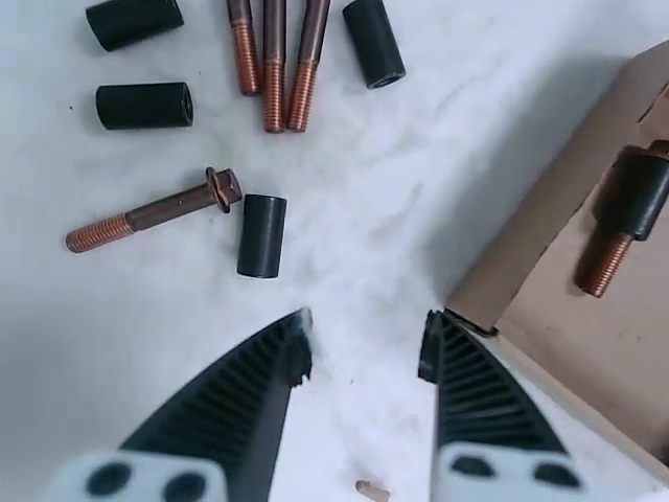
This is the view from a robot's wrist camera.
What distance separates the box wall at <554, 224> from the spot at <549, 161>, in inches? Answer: That's roughly 2.0 inches.
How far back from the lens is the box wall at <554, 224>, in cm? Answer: Estimated at 19.2 centimeters.
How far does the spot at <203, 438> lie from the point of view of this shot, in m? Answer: Close to 0.086 meters.
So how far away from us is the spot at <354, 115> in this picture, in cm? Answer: About 21.9 centimeters.
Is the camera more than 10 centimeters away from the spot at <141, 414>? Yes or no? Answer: yes
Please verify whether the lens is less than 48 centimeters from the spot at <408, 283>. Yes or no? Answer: yes
